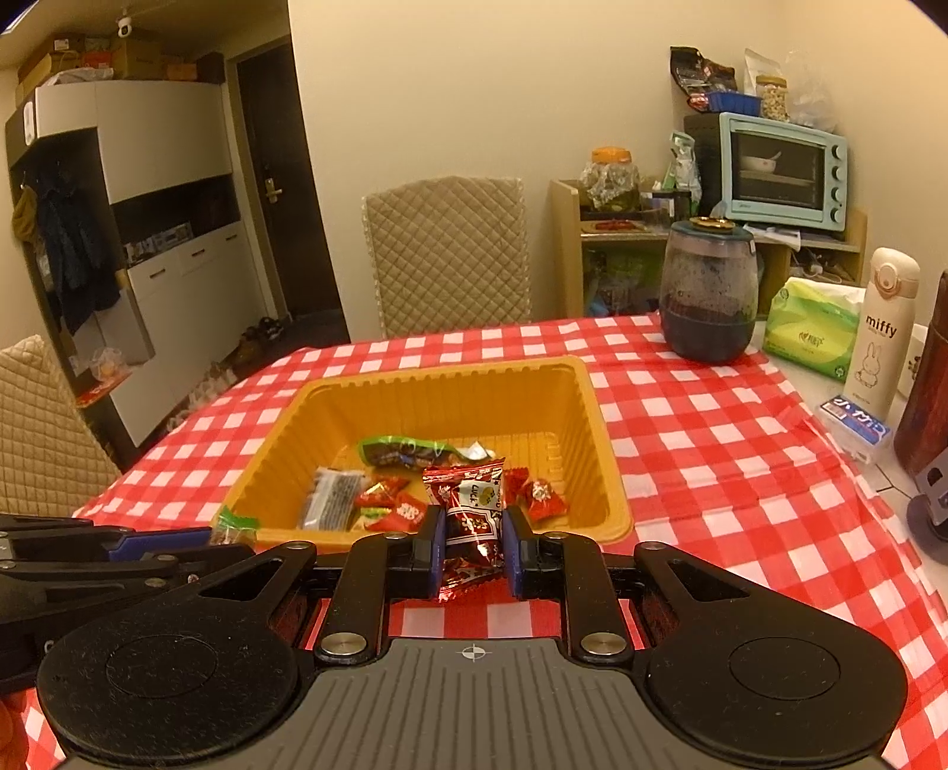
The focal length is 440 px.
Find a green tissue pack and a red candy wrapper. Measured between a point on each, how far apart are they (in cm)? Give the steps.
Green tissue pack: at (814, 319), depth ≈ 44.3 cm
Red candy wrapper: at (544, 503), depth ≈ 32.8 cm
Difference across the image ≈ 43.6 cm
Depth difference = 44.3 - 32.8 = 11.5 cm
Straight-line distance = √(difference across the image² + depth difference²) = √(43.6² + 11.5²) = 45.1 cm
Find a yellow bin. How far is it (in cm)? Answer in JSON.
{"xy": [534, 413], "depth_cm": 41.8}
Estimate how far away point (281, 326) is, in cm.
301.7
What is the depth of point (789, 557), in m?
0.254
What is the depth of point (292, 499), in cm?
35.2
